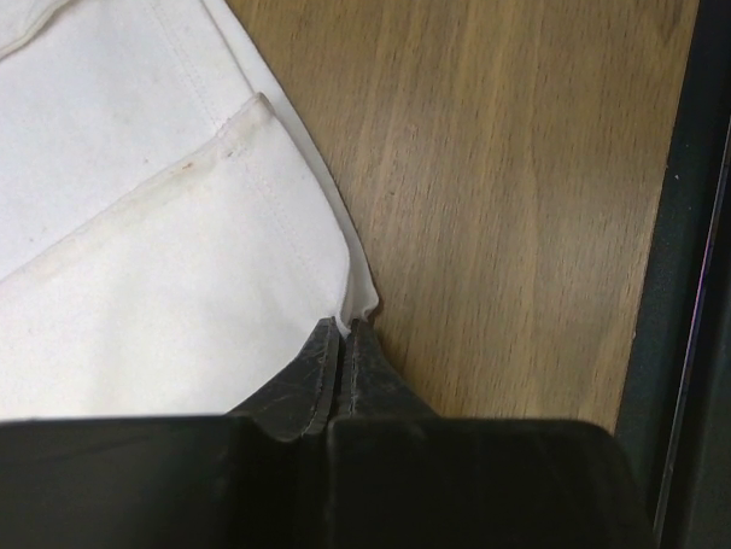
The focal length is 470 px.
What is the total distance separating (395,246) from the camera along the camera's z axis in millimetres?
155

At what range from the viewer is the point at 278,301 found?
158mm

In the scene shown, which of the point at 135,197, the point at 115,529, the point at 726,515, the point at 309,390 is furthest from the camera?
the point at 135,197

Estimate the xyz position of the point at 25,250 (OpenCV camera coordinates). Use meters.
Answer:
(-0.128, -0.009, 0.177)

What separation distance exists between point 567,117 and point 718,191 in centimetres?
4.9

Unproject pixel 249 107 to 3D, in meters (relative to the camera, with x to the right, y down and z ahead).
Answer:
(-0.041, -0.059, 0.167)

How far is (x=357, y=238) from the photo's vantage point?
0.517 feet

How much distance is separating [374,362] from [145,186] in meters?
0.117

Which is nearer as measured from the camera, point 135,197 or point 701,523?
point 701,523

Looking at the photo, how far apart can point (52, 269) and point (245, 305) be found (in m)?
0.078

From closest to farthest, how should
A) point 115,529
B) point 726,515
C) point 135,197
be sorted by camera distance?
point 115,529 < point 726,515 < point 135,197

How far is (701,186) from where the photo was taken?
141 millimetres

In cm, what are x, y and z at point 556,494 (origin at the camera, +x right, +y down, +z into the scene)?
(1.3, 1.4, 3.1)

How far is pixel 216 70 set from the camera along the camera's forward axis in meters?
0.171

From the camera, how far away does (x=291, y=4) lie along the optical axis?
0.170 m

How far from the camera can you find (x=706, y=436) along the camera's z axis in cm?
13.4

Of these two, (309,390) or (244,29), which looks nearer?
(309,390)

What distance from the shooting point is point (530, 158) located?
15.0 centimetres

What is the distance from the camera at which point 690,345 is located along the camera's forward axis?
0.138 meters

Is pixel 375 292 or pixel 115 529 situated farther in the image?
pixel 375 292

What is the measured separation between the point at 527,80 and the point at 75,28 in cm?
17.1

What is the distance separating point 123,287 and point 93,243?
2.1cm
